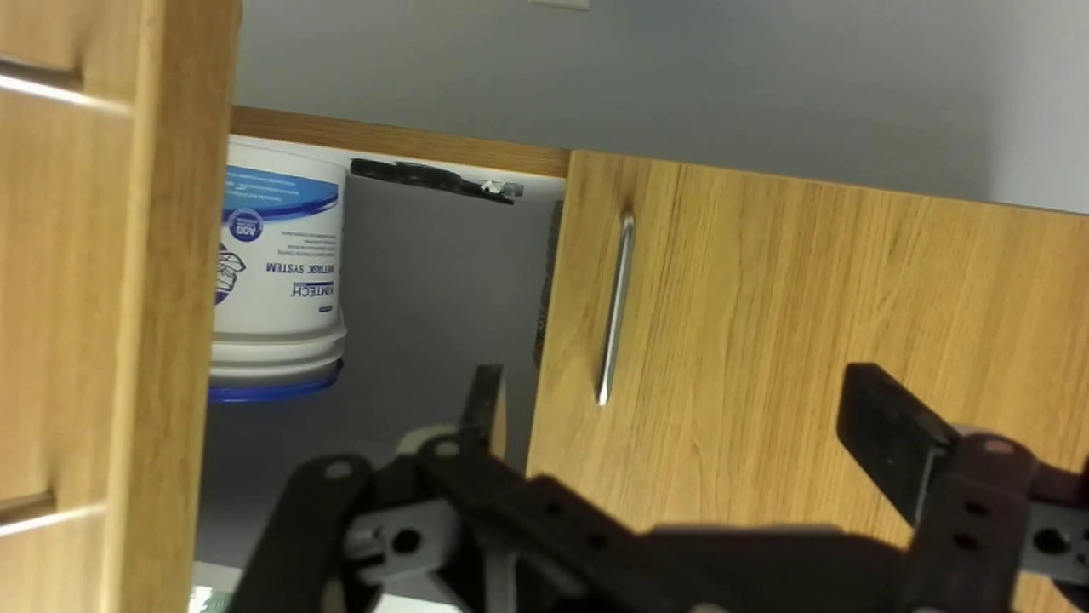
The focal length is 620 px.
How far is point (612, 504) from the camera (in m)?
0.342
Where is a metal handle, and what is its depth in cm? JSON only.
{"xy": [616, 307], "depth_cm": 32.9}
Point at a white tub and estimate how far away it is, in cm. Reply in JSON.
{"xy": [281, 254], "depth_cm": 47.1}
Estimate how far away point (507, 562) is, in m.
0.095
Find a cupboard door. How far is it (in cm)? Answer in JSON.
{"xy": [765, 323], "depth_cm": 34.1}
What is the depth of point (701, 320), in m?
0.344
